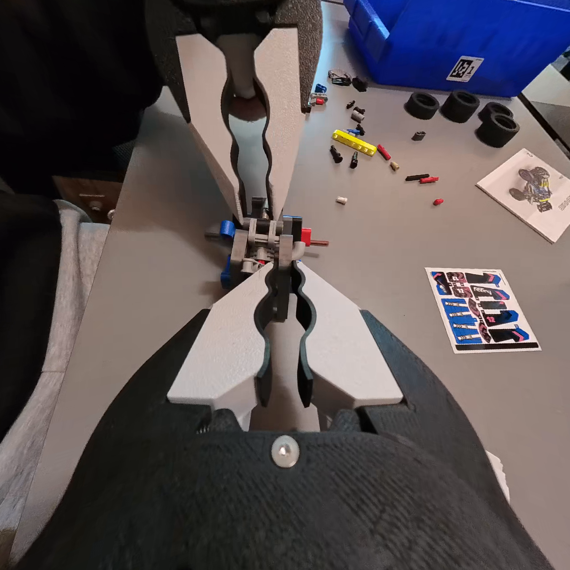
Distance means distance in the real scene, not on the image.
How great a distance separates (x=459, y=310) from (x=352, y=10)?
19.46 inches

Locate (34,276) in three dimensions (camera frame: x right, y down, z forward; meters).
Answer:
(-0.209, -0.007, 0.199)

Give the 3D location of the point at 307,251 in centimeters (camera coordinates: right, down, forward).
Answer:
(2.0, -3.0, 21.5)

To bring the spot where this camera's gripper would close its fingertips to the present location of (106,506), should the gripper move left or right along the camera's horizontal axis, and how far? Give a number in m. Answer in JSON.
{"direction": "left", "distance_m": 0.032}

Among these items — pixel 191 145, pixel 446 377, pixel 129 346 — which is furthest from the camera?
pixel 191 145

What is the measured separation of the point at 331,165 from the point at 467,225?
16.3 cm

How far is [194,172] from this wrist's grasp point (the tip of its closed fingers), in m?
0.15

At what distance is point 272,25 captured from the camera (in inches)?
5.28

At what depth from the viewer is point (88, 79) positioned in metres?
0.20

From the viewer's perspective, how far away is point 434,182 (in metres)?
0.28

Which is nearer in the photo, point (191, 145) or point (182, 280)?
point (182, 280)

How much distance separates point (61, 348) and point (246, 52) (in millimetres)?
252

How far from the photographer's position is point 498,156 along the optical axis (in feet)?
1.08

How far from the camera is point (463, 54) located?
1.119ft

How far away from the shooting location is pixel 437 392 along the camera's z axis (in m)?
0.07

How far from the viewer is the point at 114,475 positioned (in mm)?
49

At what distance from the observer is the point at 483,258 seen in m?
0.24

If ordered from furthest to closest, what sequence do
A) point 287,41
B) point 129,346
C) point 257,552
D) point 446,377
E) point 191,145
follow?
point 191,145, point 446,377, point 129,346, point 287,41, point 257,552

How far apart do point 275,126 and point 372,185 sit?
0.542 ft

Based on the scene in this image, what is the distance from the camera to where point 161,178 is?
226 millimetres

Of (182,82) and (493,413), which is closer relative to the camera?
(182,82)

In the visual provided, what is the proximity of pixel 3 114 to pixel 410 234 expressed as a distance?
37.3 cm

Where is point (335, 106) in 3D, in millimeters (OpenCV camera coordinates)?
(68, -241, 323)

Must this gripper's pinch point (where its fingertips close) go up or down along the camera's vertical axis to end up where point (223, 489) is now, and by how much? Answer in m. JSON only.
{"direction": "down", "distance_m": 0.052}

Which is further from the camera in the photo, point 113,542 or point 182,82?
point 182,82

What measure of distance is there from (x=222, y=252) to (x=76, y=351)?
0.12 meters

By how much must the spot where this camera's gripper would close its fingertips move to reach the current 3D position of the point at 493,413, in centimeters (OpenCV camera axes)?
(15.3, 10.9, 2.3)
